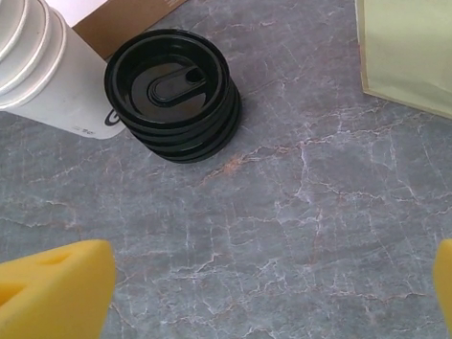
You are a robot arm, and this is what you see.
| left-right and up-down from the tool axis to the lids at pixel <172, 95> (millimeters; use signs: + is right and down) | -76, 39 |
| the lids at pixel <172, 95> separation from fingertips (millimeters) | 214 |
